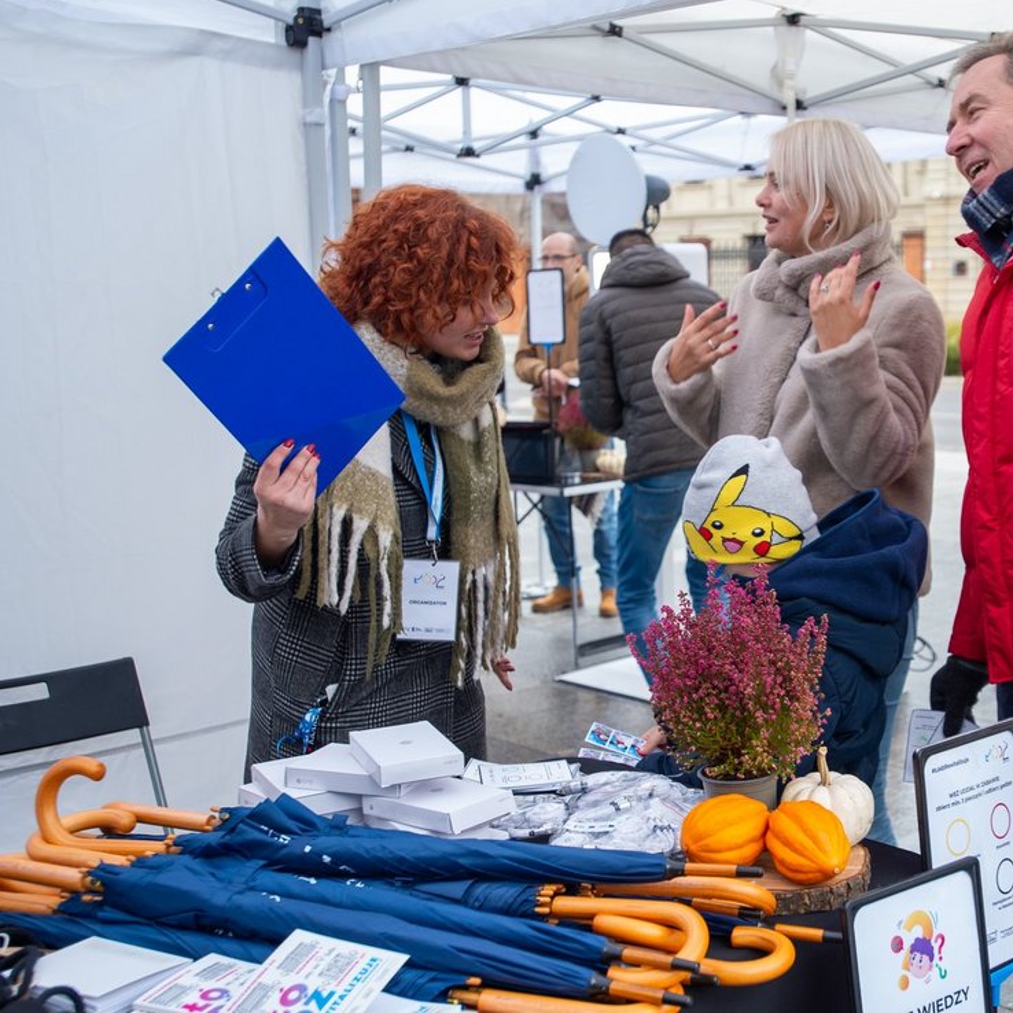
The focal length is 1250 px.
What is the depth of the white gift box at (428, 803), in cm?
156.4
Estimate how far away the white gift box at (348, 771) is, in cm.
164.1
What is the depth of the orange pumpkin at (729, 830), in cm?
146.5
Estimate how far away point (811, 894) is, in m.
1.429
